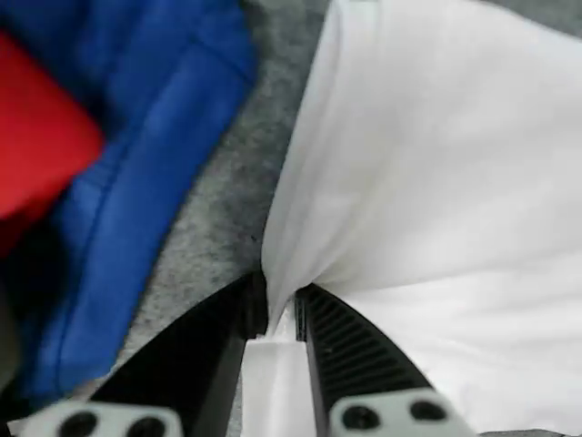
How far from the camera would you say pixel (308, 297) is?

11.8 centimeters

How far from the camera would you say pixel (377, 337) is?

9.8 centimeters

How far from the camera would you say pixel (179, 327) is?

10.2 centimeters

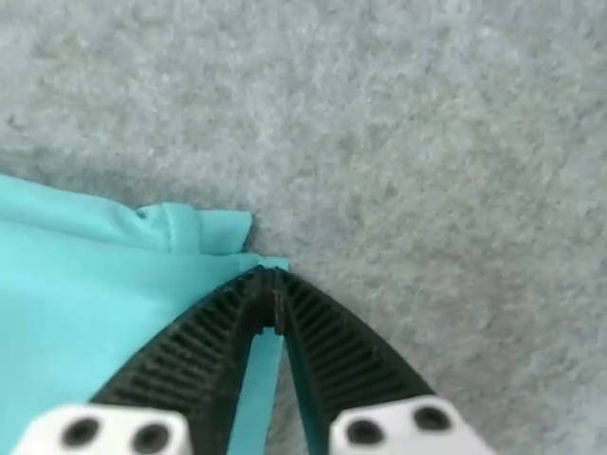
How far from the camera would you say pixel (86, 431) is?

7.4 centimeters

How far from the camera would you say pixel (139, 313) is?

11.5 centimeters

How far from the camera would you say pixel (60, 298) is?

11.3 centimeters

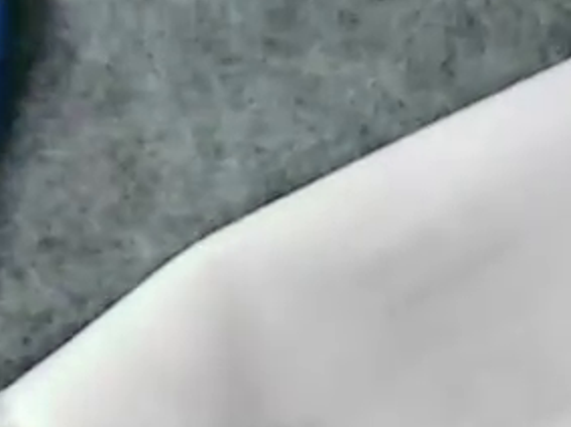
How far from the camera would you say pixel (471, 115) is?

10.9 centimeters

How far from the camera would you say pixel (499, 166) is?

10.7 centimeters

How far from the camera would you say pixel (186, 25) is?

11.5 centimeters

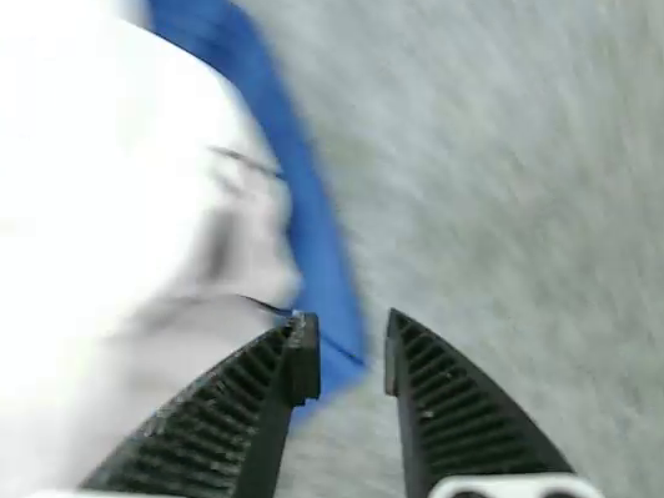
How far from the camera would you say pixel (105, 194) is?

19.6 centimeters

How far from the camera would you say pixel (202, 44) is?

19.6 centimeters

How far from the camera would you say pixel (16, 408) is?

19.1 centimeters

